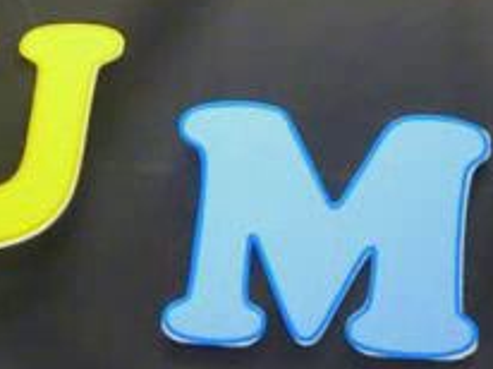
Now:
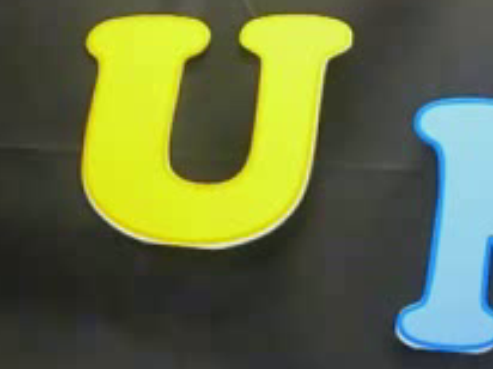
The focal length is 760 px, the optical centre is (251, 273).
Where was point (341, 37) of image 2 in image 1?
[113, 44]
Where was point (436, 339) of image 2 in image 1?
[200, 333]
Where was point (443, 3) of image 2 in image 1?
[215, 10]
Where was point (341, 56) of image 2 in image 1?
[112, 63]
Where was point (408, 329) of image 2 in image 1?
[173, 324]
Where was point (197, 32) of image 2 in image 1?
out of view
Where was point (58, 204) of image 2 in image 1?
out of view
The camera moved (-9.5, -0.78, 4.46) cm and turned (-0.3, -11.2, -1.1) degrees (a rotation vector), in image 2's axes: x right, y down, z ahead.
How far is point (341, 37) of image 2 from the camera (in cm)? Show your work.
Match in image 1: (113, 44)
Lens distortion: too large to triangulate
Depth by eye ≈ 85.8 cm
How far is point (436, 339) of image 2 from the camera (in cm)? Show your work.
Match in image 1: (200, 333)
Lens distortion: too large to triangulate
Depth by eye ≈ 79.0 cm
